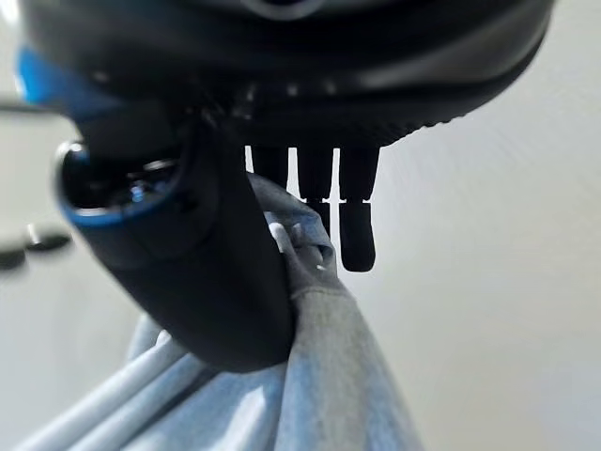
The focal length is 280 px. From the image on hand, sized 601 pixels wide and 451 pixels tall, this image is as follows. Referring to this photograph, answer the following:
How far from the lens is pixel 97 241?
0.05 metres

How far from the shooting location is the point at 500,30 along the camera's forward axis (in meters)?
0.05

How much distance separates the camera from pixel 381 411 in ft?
0.23

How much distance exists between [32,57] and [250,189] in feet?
0.14

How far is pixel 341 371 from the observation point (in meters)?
0.07

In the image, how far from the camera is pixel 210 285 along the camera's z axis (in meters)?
0.06

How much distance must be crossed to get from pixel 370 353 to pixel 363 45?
0.07m

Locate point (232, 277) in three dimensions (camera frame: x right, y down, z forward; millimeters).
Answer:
(-15, 9, 62)

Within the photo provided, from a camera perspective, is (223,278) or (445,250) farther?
(445,250)

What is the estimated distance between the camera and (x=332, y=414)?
6.5cm

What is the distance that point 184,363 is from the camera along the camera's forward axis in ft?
0.27

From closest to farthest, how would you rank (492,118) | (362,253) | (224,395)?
(224,395) → (362,253) → (492,118)

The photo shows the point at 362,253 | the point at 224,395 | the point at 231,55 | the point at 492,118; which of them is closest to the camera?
the point at 231,55

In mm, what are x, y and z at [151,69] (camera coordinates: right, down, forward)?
(-24, -27, 46)

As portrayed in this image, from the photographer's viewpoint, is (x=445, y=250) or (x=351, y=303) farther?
(x=445, y=250)

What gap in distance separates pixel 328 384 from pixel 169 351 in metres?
0.05

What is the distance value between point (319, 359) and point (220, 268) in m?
0.03

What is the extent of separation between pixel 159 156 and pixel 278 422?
6.7cm

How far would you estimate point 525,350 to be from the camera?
0.25 metres

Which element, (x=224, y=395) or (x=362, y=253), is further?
(x=362, y=253)

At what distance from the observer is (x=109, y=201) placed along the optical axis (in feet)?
0.17

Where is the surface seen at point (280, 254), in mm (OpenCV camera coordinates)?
(-6, 5, 80)

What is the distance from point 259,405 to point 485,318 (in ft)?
0.88
